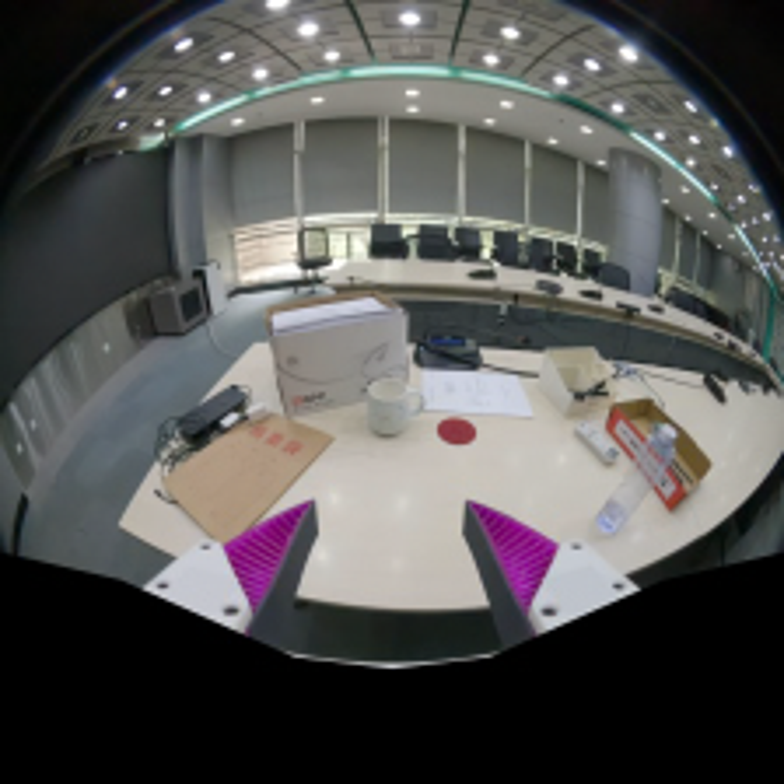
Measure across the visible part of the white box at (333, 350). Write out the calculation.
Physical span ≈ 29.6 cm
Endpoints: (277, 362), (404, 336)
Span in pixels = √((404 - 277)² + (362 - 336)²) = 130 px
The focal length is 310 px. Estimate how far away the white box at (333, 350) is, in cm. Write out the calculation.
Depth = focal length × physical span / span in pixels = 310 × 29.6 / 130 = 70.6 cm
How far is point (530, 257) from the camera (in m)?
4.468
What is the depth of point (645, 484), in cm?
34.6
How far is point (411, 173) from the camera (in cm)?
418.5
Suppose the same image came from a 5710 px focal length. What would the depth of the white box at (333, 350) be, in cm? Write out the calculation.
Depth = focal length × physical span / span in pixels = 5710 × 29.6 / 130 = 1300.1 cm
